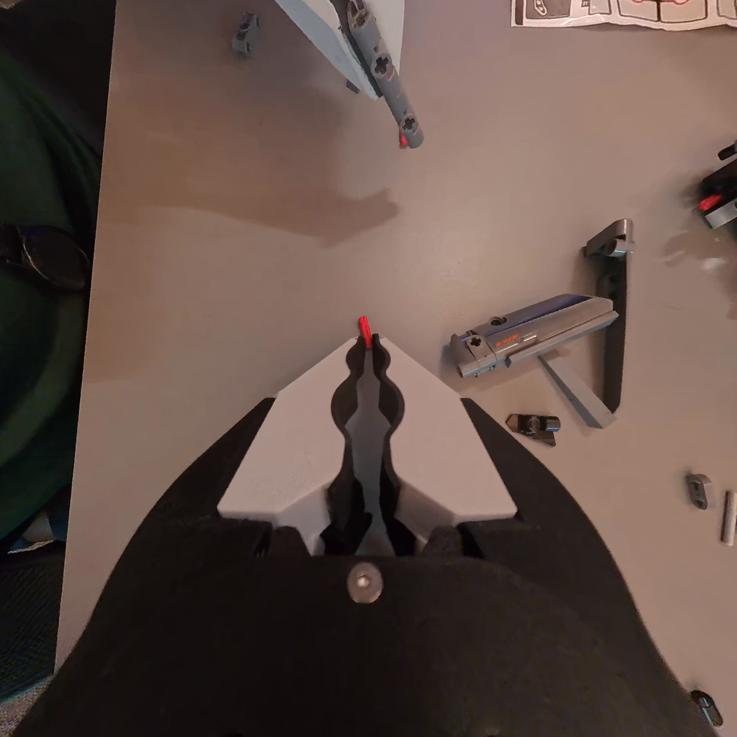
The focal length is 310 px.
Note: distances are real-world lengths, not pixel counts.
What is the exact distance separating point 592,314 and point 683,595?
13.6 cm

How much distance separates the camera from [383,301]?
15.8cm

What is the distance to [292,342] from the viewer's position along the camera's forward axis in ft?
0.514

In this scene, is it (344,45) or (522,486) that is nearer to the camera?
(522,486)

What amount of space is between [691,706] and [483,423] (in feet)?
0.179

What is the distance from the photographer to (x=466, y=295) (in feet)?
0.519

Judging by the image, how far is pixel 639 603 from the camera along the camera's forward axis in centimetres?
14.2

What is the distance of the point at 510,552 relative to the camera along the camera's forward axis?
57 mm

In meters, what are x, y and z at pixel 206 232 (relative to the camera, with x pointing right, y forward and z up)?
(-0.085, 0.163, 0.072)

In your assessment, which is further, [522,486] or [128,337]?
[128,337]

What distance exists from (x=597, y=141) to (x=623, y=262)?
7.9 cm

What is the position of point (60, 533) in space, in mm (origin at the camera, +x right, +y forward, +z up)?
(-220, 221, -118)

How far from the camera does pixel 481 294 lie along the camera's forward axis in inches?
6.22

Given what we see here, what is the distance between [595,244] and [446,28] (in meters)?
0.148

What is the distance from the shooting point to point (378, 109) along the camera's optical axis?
16.9 cm

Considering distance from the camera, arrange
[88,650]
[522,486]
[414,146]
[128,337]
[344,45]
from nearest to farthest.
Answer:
[88,650], [522,486], [344,45], [414,146], [128,337]

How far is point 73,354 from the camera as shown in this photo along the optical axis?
16.1 cm
